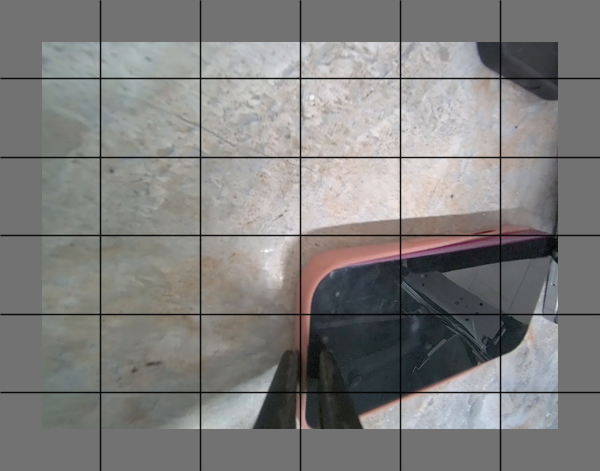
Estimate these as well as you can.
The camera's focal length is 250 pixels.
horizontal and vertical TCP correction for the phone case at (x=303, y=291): right: 2 mm and up: 27 mm
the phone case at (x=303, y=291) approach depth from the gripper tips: 7 mm
